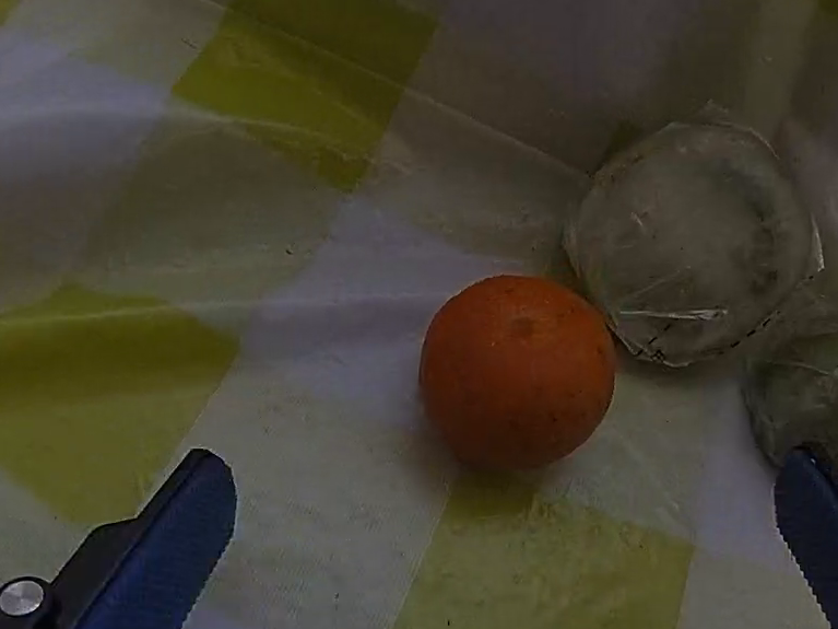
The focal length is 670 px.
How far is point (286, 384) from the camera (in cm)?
14.4
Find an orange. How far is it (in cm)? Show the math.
Pixel: (514, 360)
Edge pixels: (420, 372), (613, 372)
Span in the image = 613 - 420 = 193 px
Actual span ≈ 3.9 cm
Depth = focal length * actual span / span in the image = 670 * 3.9 / 193 = 13.5 cm
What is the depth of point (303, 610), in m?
0.114
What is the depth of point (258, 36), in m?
0.168
